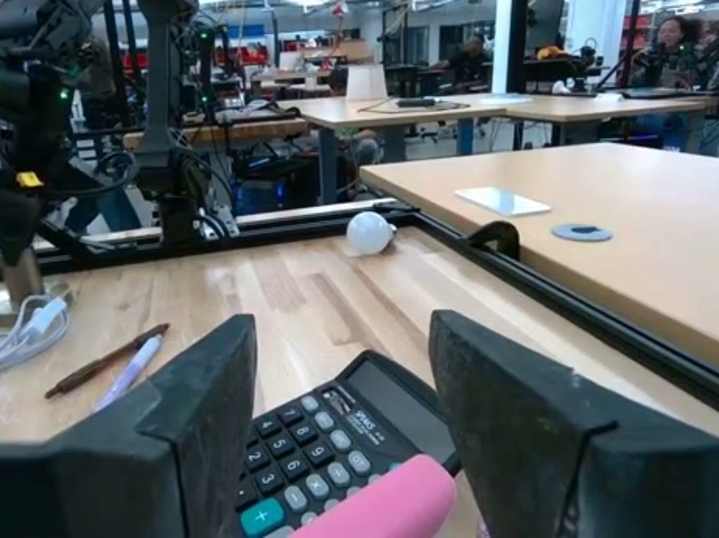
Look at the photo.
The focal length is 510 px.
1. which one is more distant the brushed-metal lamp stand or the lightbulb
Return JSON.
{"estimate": "lightbulb"}
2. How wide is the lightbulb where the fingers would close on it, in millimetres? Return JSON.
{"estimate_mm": 57}
